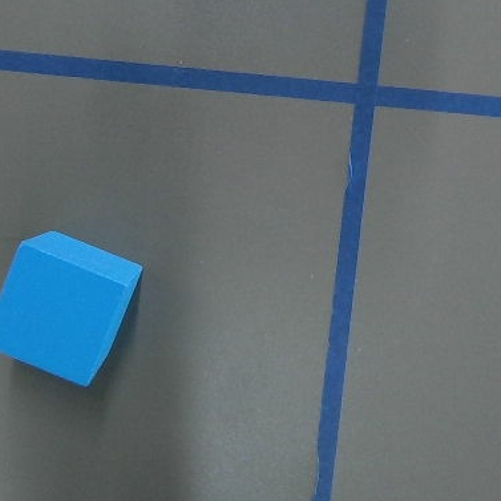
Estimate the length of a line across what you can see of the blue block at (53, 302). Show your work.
Real size ~ 5.2 cm
Endpoints: (5, 283), (117, 328)
Apparent size = sqrt((117 - 5)**2 + (328 - 283)**2) = 121 px
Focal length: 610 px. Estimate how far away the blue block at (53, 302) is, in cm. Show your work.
Distance from the camera = focal length * real size / apparent size = 610 * 5.2 / 121 = 26.2 cm
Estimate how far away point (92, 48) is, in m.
0.313
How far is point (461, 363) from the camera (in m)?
0.316
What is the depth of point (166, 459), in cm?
32.1
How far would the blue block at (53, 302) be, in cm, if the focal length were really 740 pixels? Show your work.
Distance from the camera = focal length * real size / apparent size = 740 * 5.2 / 121 = 31.8 cm
